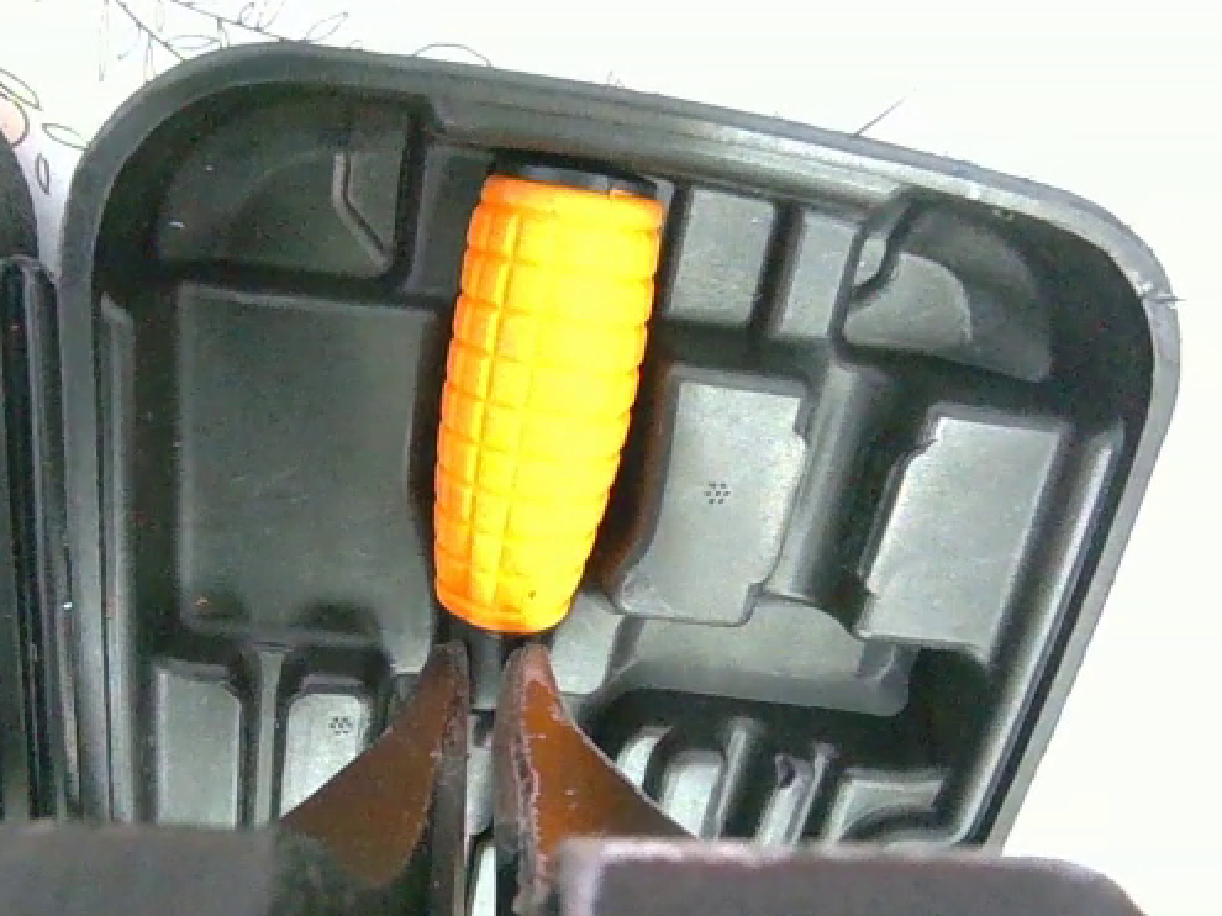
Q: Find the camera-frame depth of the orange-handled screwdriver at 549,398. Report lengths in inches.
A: 4.2 in
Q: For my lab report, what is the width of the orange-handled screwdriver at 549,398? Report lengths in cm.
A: 2.3 cm
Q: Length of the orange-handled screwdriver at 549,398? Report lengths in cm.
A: 5.3 cm
